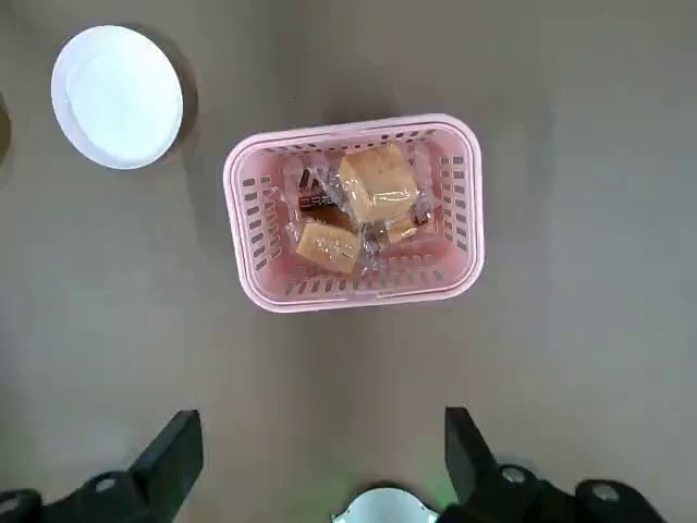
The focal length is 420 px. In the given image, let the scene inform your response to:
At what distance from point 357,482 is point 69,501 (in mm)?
698

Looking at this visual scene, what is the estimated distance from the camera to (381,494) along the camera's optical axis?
27.23 inches

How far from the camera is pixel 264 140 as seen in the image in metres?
0.444

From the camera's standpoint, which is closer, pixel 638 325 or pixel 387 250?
pixel 387 250

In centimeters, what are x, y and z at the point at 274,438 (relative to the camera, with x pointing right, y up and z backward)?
(-12.5, -29.3, -70.3)

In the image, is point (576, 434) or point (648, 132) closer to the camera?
point (648, 132)

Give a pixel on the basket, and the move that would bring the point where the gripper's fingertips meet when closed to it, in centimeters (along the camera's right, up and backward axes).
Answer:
[355, 288], offset (1.5, 2.5, -35.5)

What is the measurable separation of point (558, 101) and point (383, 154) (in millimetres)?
263

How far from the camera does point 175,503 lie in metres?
0.123

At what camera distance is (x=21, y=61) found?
23.07 inches

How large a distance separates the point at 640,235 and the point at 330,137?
465 millimetres

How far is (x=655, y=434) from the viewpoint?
660 millimetres

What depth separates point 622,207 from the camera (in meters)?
0.584

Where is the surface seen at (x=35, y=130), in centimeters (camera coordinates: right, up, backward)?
(-45.6, 19.3, -60.7)

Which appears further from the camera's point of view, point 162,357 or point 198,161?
point 162,357

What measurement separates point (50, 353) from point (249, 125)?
50.1 centimetres

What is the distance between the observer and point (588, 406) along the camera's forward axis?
0.657 meters

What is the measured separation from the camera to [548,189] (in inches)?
23.02
